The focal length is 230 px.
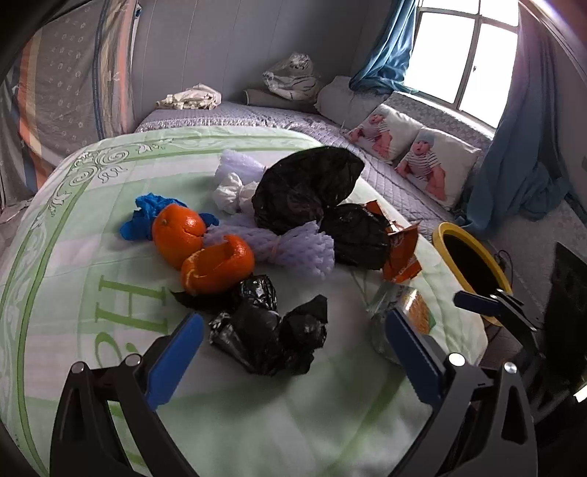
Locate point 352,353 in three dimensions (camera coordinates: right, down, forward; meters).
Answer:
(0.049, 0.087, 0.171)

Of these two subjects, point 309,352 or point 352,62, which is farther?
point 352,62

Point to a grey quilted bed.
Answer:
(330, 125)

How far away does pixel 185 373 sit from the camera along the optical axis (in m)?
0.13

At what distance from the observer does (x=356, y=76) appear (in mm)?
1395

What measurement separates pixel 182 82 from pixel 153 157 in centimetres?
187.3

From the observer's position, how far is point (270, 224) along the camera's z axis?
233 millimetres

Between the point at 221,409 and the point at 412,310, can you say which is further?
the point at 412,310

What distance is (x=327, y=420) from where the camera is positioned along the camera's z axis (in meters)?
0.13

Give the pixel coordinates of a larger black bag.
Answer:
[305,187]

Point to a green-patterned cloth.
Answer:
(92, 257)

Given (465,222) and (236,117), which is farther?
(236,117)

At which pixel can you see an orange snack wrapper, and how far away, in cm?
(400, 253), 21.4 cm

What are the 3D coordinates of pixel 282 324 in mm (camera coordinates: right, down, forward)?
(-7, 47, 137)

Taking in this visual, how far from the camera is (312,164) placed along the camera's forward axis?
229 millimetres

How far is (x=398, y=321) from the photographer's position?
9.5 cm

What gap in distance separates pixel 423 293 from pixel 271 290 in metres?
0.18

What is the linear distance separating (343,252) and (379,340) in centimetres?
9.7

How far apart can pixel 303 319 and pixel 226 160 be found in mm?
272

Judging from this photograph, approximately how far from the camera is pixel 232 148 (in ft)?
1.43

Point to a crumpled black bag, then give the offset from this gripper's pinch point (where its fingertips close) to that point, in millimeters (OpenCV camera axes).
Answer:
[268, 338], offset (-15, 18, -3)

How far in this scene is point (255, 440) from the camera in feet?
0.35
